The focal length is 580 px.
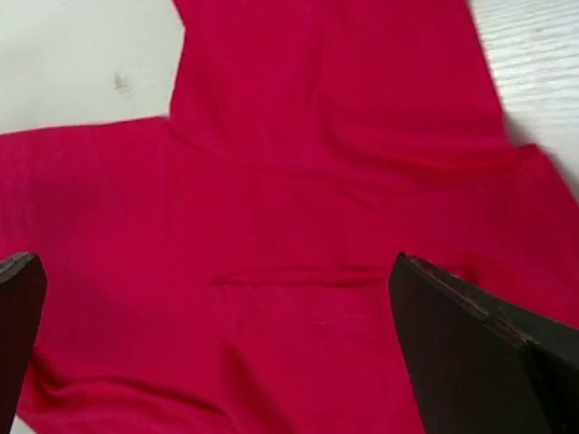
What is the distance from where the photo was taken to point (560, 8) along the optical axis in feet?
0.79

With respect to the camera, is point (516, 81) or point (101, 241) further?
point (101, 241)

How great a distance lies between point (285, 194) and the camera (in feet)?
1.09

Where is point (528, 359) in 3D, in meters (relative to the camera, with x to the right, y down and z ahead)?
(0.033, 0.020, 0.087)

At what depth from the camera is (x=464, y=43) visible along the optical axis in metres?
0.26

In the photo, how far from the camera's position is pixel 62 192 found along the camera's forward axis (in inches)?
18.48

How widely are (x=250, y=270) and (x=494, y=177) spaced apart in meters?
0.15

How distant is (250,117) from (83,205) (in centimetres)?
19.3

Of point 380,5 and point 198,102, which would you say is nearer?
point 380,5

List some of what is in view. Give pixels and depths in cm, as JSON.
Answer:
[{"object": "large crimson t-shirt", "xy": [337, 232], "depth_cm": 31.6}]

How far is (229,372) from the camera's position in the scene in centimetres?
38.3

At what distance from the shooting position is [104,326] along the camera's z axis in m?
0.47

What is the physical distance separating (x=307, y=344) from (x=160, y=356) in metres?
0.14

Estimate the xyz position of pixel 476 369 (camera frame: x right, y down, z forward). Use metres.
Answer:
(0.031, 0.026, 0.104)

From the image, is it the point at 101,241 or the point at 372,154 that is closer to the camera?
the point at 372,154

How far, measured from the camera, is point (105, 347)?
0.47m

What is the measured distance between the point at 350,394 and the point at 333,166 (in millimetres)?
126

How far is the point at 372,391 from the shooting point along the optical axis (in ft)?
1.05
